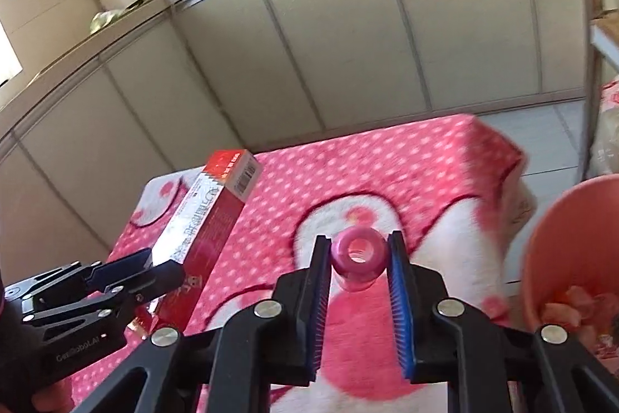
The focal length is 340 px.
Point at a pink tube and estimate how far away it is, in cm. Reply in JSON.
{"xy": [357, 249], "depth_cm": 12.3}
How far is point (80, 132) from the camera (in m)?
0.68
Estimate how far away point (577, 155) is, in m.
0.88
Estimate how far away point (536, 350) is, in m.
0.06
